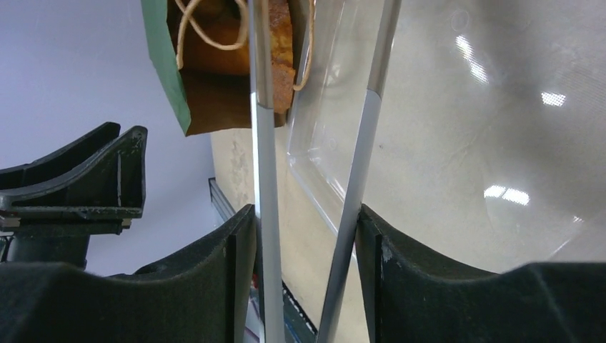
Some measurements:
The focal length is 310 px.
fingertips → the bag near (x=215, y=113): 23 cm.
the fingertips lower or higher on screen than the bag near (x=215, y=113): Lower.
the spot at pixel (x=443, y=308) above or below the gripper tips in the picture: Below.
